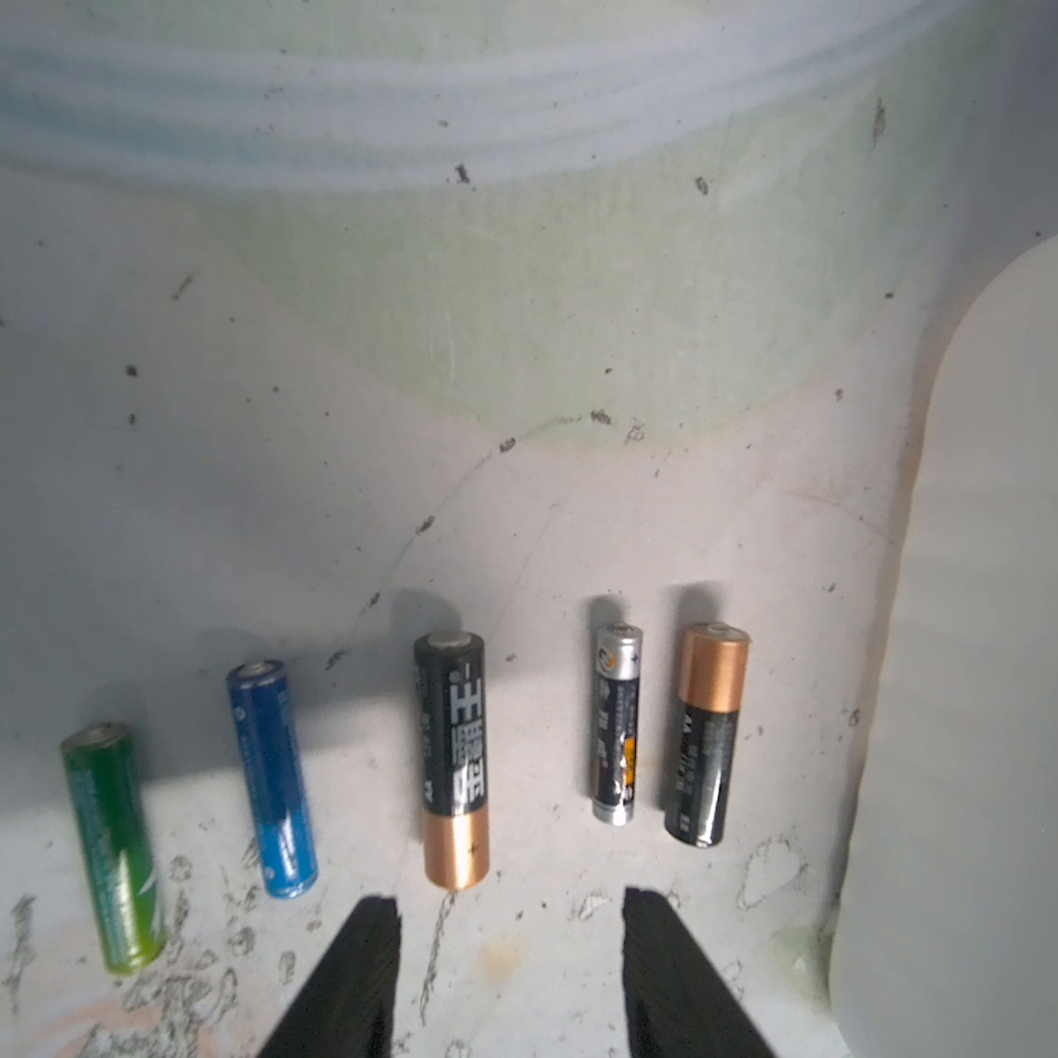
> In the real world, how long is the green battery at pixel 101,747?
a: 4 centimeters b: 7 centimeters
a: 4 centimeters
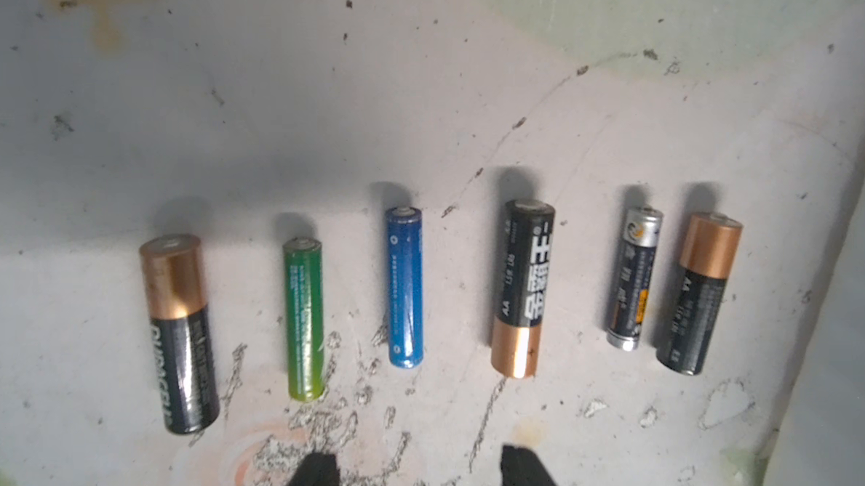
> In the real world, how long is the black copper-ended battery at pixel 183,354?
a: 2 centimeters b: 5 centimeters c: 3 centimeters
b: 5 centimeters
